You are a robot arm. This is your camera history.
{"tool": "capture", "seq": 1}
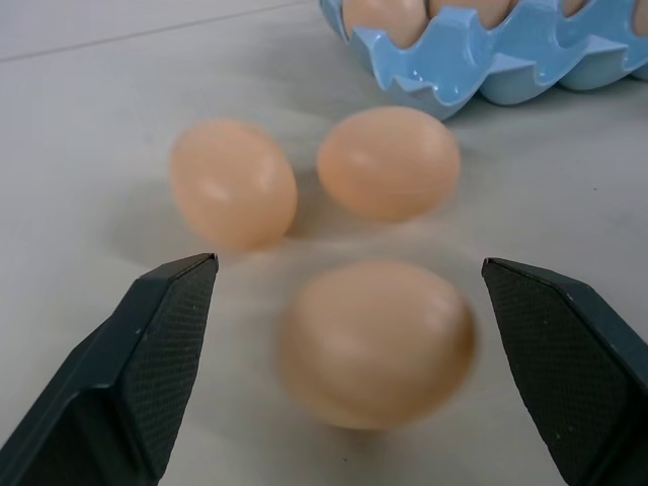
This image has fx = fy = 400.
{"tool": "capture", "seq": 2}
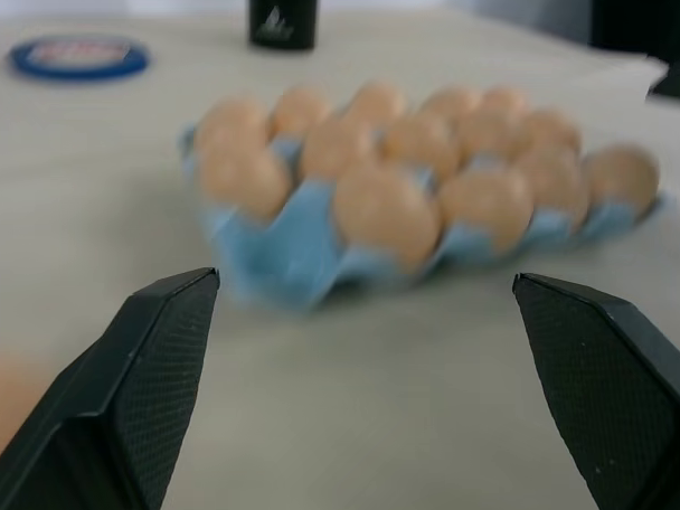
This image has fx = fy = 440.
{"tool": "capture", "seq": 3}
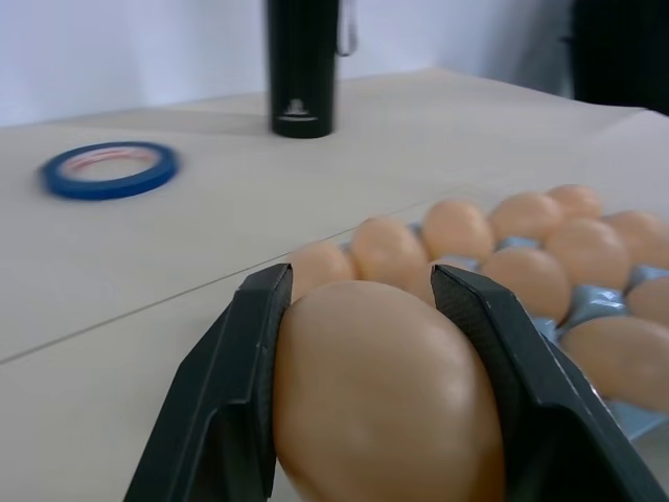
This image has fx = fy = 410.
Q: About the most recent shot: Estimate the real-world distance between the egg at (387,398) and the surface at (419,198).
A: ~0.304 meters
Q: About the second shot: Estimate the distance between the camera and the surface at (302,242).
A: ~0.193 meters
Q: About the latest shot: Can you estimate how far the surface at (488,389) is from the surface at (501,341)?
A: ~0.008 meters
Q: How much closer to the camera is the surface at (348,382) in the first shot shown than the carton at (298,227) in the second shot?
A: 0.112 meters
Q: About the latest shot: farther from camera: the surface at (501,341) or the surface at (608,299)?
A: the surface at (608,299)
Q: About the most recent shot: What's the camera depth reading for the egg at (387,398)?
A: ~0.065 meters
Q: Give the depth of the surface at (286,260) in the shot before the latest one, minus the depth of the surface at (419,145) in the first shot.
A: 0.064 meters
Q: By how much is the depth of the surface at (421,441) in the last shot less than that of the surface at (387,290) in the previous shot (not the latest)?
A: 0.141 meters
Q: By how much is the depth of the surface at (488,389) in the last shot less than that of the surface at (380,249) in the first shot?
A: 0.072 meters
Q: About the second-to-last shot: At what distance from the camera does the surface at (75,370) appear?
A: ~0.061 meters
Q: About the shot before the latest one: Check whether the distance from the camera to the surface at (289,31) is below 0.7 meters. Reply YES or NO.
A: YES
